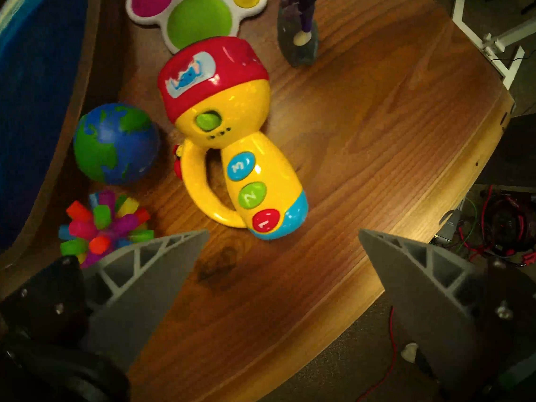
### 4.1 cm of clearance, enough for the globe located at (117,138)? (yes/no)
no

